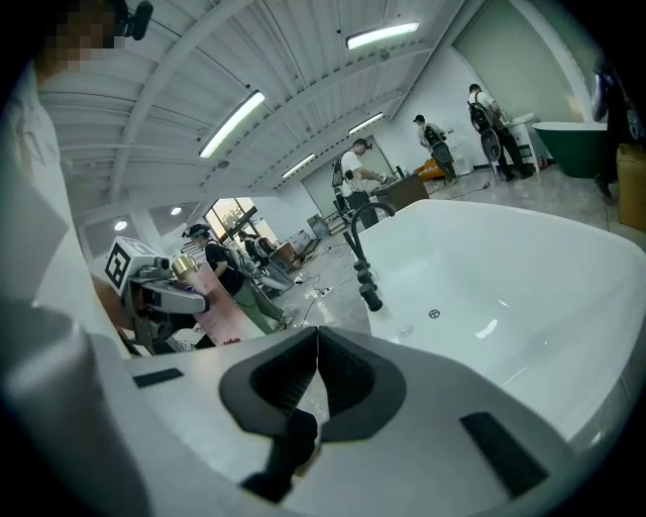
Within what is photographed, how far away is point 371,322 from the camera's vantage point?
435 mm

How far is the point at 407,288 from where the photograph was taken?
3.513ft

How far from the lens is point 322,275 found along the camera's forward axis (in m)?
2.67

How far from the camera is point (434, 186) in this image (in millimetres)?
3270

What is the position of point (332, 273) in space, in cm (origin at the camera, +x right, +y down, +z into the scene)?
(16.9, 30.3, 250.1)

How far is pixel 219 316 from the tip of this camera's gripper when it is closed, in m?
0.15

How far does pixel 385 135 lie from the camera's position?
13.811ft

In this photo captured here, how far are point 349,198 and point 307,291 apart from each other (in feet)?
5.21

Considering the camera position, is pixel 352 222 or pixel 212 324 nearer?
pixel 212 324

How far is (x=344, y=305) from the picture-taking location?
1.56 meters

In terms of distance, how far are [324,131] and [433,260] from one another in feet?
14.80

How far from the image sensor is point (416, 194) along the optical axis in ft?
5.63

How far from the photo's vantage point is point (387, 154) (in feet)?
14.49

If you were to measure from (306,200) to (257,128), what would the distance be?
106.71 inches

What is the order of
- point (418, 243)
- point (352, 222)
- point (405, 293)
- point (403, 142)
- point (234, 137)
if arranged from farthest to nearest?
point (403, 142), point (234, 137), point (418, 243), point (405, 293), point (352, 222)

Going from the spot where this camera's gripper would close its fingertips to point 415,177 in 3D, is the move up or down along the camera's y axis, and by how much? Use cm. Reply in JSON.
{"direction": "up", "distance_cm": 104.7}

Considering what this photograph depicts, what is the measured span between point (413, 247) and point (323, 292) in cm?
130.6

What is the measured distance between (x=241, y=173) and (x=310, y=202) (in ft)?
7.30

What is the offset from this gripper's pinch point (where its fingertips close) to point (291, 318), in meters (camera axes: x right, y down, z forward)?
(-0.412, 0.807, 1.838)

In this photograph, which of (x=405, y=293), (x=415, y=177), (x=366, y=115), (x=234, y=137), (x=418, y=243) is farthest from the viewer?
(x=366, y=115)

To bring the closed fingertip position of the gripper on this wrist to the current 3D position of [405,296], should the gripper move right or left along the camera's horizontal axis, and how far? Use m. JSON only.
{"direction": "right", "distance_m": 0.614}

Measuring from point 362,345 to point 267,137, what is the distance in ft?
12.75

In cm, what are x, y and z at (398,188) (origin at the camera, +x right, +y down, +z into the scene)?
(96.5, -84.7, 173.8)

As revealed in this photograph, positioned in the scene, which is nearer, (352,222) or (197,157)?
(352,222)

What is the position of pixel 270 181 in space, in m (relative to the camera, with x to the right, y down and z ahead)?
(-1.722, -2.422, 4.599)

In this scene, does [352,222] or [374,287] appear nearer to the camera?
[374,287]

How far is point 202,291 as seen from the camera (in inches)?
6.99
